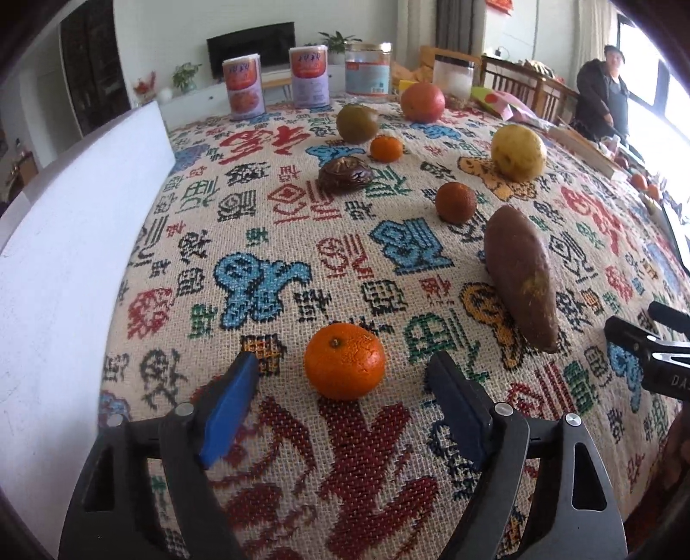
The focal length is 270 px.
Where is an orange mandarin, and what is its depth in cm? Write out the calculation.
Position in the image: (344, 362)
Opposite edges: (304, 354), (385, 370)
Apparent size = √((385 - 304)² + (370 - 354)²) = 83 px
Physical size ≈ 3.2 cm
Depth = focal length · physical size / apparent size = 270 · 3.2 / 83 = 10.4 cm
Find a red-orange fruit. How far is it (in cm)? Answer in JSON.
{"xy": [422, 101], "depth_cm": 29.3}
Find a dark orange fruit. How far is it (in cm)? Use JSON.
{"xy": [456, 202], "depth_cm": 16.6}
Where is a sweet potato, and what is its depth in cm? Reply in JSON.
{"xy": [519, 275], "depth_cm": 11.4}
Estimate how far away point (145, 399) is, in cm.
10.3
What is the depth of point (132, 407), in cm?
9.9
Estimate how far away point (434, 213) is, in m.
0.188
